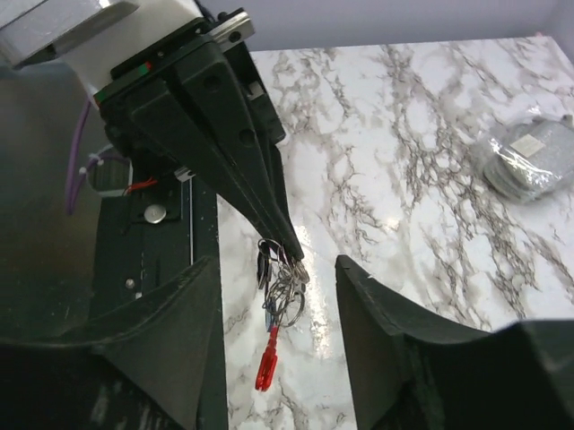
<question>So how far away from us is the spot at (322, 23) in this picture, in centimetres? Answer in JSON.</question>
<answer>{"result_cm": 66.8}</answer>
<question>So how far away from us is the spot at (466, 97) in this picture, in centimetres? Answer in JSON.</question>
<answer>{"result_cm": 63.3}</answer>
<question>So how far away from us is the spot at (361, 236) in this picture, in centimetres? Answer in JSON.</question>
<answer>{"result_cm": 49.4}</answer>
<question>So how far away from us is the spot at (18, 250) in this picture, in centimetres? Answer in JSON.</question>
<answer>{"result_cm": 46.2}</answer>
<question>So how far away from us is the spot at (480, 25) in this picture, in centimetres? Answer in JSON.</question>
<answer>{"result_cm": 72.4}</answer>
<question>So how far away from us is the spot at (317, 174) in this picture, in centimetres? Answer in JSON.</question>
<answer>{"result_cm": 54.1}</answer>
